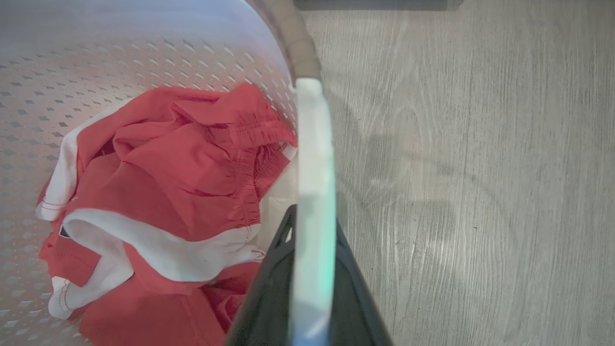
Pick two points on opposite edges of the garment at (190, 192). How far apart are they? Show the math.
Physical span ≈ 22.7 cm
Edges: (45, 241), (291, 159)
Span in the image = √((291 - 45)² + (241 - 159)²) = 259 px
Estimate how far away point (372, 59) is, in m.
0.294
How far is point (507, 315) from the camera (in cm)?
24.9
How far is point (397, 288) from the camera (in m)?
0.269
